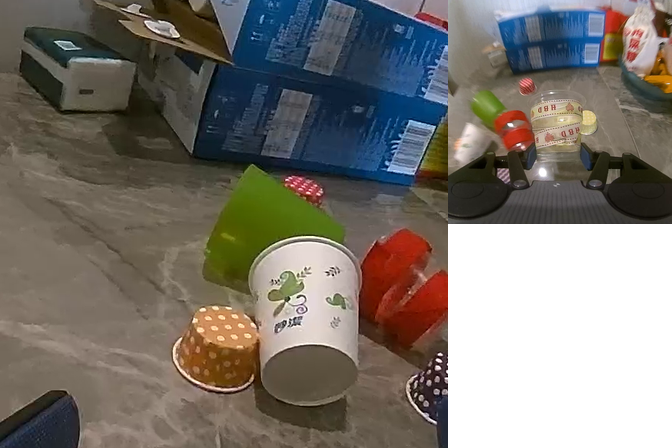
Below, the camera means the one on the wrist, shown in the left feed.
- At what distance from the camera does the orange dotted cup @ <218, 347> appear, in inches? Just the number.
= 11.5
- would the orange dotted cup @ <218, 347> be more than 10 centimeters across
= no
